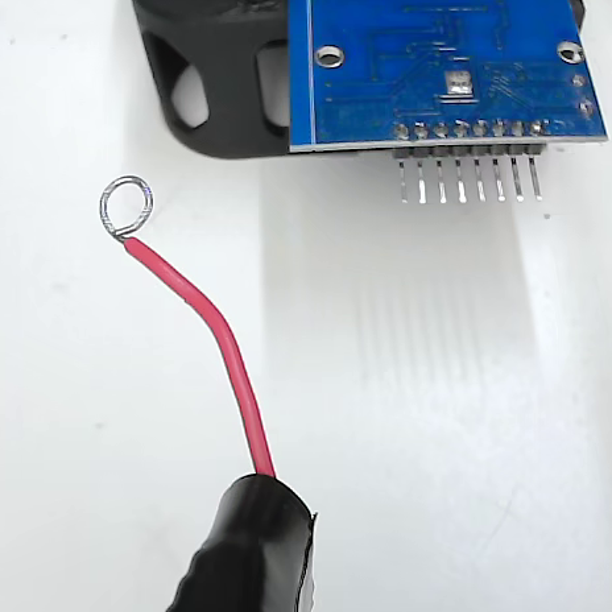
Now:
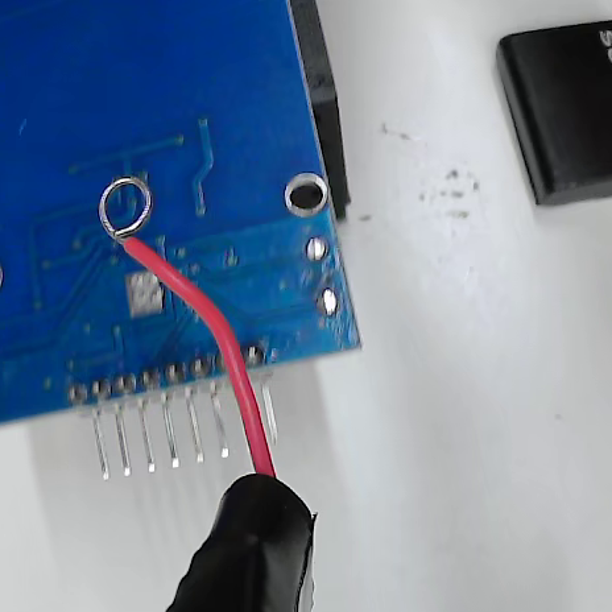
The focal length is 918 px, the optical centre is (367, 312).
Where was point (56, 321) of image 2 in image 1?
[388, 88]
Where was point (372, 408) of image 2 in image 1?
[558, 275]
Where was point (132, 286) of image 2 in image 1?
[450, 78]
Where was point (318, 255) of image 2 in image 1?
[580, 84]
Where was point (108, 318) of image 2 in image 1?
[431, 92]
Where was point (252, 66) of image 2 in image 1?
out of view
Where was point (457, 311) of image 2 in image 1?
out of view
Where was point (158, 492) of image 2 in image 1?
[376, 314]
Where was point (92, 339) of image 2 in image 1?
[417, 103]
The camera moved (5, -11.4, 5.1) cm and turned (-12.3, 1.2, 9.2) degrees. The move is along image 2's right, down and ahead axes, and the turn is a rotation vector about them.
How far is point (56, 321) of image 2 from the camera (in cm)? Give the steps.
Same point in image 1: (388, 88)
Lens distortion: too large to triangulate
Estimated depth ≈ 17.5 cm
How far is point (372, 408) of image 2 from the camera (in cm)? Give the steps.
Same point in image 1: (558, 275)
Lens distortion: small
Without the rotation = (558, 275) rotated by (12.3, -1.2, -9.2) degrees = (520, 44)
Shift in y = 44 − 408 = -364 px
Pixels from centre = 44 − 312 = -268 px
Depth = (focal length × move down − pixels from centre × move ahead) / shift = (918 × (-11.4) − (-268) × 5.1) / (-364) = (-10465.2 − (-1366.8)) / (-364) = -9098.4 / (-364) = 25.0 cm
